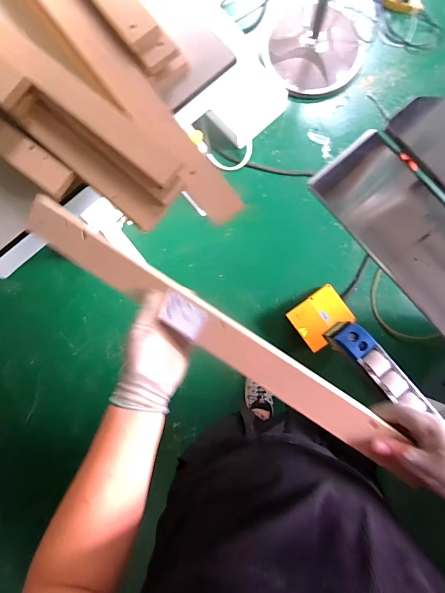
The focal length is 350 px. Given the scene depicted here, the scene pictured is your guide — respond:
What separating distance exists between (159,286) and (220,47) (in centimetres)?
45.8

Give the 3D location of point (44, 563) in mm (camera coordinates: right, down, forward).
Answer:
(-179, 270, 355)

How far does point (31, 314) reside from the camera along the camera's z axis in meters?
1.491

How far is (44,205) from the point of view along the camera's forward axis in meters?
0.474

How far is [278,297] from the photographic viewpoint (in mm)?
1464

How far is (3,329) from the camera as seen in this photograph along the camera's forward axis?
1.490 metres

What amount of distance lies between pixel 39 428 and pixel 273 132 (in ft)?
5.225

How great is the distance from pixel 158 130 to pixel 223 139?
970mm

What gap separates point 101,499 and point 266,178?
133.4 centimetres

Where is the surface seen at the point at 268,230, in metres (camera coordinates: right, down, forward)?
(0.189, -0.274, 1.465)

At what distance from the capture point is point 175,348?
47.4 cm

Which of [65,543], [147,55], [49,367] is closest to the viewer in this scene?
[65,543]

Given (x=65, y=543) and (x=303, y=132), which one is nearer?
(x=65, y=543)

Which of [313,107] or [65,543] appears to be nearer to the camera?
[65,543]

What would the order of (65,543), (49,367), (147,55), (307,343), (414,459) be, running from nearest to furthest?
1. (65,543)
2. (414,459)
3. (147,55)
4. (307,343)
5. (49,367)

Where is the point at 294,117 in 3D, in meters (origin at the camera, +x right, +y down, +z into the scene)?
(0.305, -0.763, 1.500)

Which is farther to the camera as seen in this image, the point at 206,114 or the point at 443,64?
the point at 443,64

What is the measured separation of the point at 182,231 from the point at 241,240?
0.830 ft

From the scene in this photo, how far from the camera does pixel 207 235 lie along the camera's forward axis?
1.475 m

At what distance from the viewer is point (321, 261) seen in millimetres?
1446

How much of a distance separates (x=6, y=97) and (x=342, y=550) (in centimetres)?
75.1

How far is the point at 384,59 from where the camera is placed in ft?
4.836

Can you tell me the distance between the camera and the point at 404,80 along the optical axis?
4.717 ft
